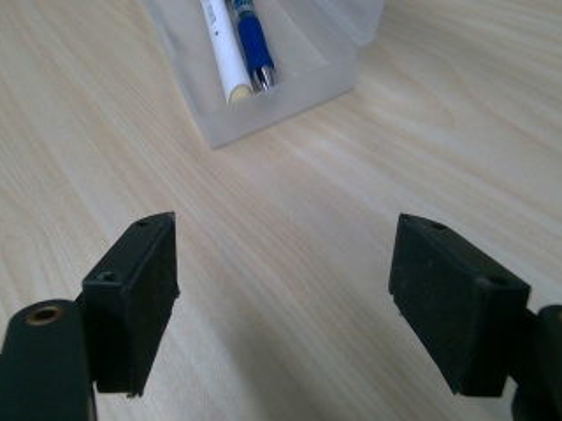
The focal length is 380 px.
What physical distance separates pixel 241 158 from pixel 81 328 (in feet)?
0.362

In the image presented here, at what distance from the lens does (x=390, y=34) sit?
0.616 feet

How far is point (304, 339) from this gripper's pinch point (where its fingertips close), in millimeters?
36

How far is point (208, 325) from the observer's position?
0.416ft

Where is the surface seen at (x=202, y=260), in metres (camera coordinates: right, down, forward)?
(-0.029, 0.018, 0.139)

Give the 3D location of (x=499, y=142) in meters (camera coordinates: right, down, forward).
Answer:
(0.081, -0.025, 0.149)

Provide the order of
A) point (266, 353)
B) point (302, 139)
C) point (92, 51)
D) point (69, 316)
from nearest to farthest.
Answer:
1. point (69, 316)
2. point (266, 353)
3. point (302, 139)
4. point (92, 51)

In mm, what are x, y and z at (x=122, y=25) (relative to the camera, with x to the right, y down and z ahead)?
(-97, -113, 224)

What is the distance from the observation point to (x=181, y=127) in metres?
0.174

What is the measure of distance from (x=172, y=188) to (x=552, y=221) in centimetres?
13.7

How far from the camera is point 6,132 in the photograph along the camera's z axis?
0.189 m

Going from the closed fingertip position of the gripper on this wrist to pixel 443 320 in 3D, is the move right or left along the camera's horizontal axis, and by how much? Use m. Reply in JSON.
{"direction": "right", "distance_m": 0.034}

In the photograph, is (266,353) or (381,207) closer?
(266,353)

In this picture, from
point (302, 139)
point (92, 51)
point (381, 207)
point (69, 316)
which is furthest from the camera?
point (92, 51)

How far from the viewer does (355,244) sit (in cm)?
13.6

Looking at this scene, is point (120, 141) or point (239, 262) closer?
point (239, 262)

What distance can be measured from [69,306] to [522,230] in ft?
0.441

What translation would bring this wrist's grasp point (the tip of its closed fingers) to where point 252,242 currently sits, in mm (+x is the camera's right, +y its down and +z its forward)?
(-10, 5, 28)

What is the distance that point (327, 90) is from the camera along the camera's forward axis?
0.169m

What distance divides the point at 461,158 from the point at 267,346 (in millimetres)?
98

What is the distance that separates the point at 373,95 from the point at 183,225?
9.8 cm

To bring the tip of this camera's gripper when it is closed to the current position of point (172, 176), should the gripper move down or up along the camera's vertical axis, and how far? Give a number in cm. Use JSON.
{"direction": "up", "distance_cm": 2.1}

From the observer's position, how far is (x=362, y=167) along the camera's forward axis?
151 millimetres

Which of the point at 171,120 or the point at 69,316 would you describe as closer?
the point at 69,316

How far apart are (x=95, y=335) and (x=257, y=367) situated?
2.54 inches

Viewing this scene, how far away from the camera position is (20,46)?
0.229 m

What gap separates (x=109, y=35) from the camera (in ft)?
0.723
